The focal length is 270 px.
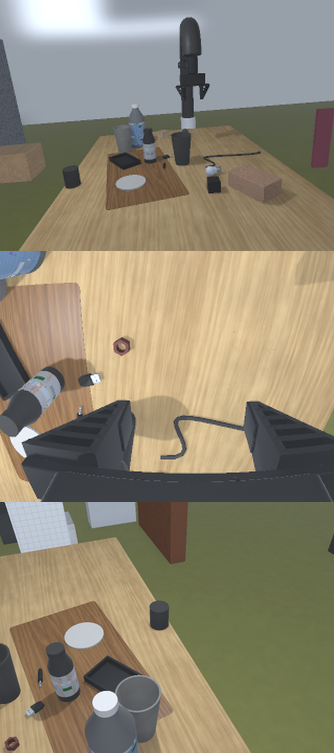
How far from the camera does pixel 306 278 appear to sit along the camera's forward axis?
278 mm

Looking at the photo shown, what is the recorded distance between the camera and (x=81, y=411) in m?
0.392

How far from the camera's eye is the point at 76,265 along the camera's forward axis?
0.298 meters

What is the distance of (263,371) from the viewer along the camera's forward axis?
0.337 metres

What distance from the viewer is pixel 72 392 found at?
1.241 ft

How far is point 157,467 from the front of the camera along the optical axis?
429 millimetres

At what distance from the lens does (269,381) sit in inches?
13.47

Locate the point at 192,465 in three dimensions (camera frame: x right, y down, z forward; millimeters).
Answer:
(40, 146, 420)

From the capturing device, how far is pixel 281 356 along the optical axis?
325 mm

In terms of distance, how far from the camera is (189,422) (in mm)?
382

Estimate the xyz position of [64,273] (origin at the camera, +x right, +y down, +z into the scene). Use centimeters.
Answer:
(-13.1, -12.6, 30.3)

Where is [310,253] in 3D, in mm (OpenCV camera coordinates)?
(172, -144, 263)
